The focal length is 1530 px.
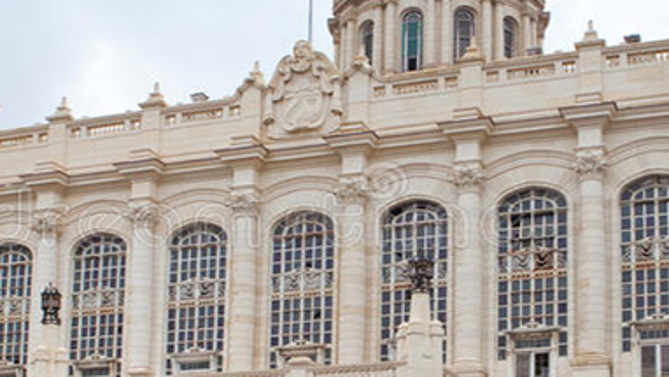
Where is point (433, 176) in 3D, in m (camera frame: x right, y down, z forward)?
(2.88, -0.35, 44.86)

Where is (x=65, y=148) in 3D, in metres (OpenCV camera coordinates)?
(-8.74, -1.31, 49.55)

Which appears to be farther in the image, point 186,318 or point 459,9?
point 459,9

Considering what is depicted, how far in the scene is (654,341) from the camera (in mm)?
41625

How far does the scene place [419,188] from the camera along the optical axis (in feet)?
147

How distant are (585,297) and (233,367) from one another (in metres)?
10.2

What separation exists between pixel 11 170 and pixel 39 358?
952 centimetres

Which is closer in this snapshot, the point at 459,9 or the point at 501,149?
the point at 501,149

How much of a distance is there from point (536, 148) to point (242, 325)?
992cm

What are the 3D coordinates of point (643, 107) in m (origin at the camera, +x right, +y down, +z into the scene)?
(8.48, -2.20, 42.63)

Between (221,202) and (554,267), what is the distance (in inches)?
413

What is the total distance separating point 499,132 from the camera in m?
44.2

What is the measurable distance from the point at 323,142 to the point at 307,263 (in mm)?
3639

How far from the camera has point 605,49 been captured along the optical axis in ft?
145

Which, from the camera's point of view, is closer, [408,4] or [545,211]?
[545,211]

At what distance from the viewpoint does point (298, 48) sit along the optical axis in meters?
47.3

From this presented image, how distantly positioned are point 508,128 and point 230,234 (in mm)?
8960

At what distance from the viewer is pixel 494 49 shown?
54554 millimetres

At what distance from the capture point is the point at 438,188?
4469 centimetres

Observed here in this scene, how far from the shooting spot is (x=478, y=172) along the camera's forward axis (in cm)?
4376

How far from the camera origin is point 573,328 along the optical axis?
42.3m
